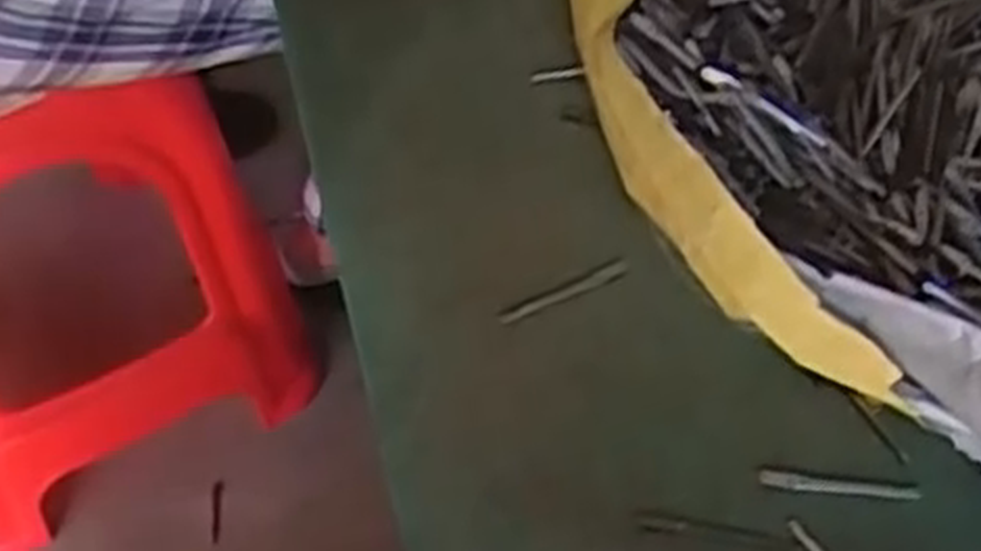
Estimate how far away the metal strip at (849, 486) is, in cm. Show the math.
Edges: (757, 476), (919, 498)
True size ≈ 6.8 cm
Size in pixels = sqrt((919 - 757)^2 + (498 - 476)^2) = 163 px
Focal length ≈ 1260 px
Depth = focal length * true size / size in pixels = 1260 * 6.8 / 163 = 52.6 cm
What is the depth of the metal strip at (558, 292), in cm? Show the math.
Edges: (499, 322), (628, 264)
True size ≈ 6.5 cm
Size in pixels = sqrt((628 - 499)^2 + (322 - 264)^2) = 141 px
Depth = focal length * true size / size in pixels = 1260 * 6.5 / 141 = 58.1 cm
